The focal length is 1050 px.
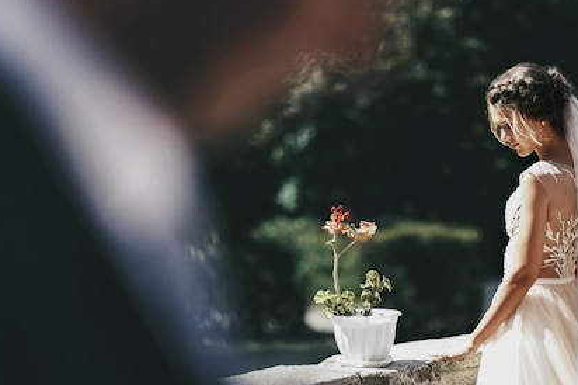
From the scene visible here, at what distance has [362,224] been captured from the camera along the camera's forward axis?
10.4ft

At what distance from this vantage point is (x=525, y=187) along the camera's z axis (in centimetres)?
312

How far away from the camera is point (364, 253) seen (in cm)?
1167

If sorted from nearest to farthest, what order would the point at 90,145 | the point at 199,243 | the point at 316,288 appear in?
1. the point at 90,145
2. the point at 199,243
3. the point at 316,288

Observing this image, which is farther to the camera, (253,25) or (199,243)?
(253,25)

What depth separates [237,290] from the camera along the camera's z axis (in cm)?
1074

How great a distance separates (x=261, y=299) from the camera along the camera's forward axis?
11418mm

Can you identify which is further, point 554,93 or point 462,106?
point 462,106

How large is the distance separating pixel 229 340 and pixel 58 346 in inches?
203

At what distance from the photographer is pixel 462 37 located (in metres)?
12.9

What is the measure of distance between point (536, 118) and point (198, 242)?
116 inches

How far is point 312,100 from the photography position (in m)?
12.4

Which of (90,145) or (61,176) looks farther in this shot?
(90,145)

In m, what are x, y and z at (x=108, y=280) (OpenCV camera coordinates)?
(-0.30, 0.15, 1.75)

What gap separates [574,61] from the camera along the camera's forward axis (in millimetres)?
13783

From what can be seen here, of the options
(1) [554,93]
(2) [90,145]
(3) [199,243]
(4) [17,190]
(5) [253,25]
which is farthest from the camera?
(5) [253,25]

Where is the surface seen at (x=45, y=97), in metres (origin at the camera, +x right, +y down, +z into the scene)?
(-0.43, -0.17, 1.86)

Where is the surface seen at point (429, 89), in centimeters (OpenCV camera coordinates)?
(174, -127, 1300)

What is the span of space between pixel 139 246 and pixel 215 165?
8562 millimetres

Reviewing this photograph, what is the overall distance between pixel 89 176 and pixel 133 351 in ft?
1.61

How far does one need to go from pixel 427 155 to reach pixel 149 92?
799cm

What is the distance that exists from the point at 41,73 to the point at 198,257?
343cm

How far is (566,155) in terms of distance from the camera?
3.22 metres
